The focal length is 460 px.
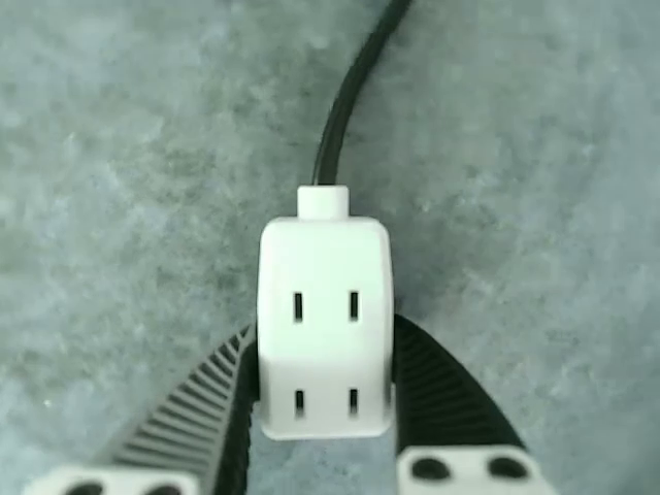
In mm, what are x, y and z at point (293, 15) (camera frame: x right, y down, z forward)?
(-8, -52, 105)

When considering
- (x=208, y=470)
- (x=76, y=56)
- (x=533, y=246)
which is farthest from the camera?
(x=533, y=246)

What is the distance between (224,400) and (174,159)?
0.058 m

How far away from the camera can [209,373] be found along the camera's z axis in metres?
0.100

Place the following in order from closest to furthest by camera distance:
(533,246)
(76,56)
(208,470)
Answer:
1. (208,470)
2. (76,56)
3. (533,246)

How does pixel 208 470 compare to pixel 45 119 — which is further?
pixel 45 119

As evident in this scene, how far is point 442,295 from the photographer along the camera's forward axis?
12.8 cm

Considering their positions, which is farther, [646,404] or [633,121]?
[646,404]

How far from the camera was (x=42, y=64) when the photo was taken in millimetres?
104

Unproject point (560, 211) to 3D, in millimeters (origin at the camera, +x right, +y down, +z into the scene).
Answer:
(61, -9, 123)

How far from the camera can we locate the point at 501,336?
13.3 cm

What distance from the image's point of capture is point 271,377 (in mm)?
103

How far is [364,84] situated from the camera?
0.361 feet

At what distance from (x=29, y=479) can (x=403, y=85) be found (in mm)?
150

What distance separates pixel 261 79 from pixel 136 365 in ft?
0.268

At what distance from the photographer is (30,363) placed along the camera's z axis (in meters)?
0.124

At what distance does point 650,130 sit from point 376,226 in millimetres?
77

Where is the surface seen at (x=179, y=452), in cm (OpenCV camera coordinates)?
(-2.5, 3.4, 7.8)

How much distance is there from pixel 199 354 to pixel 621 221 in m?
0.119

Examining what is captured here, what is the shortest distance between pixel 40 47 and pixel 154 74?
0.082 feet

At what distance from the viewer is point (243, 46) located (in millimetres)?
106

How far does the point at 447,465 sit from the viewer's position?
0.072 metres

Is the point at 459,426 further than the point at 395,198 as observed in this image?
No
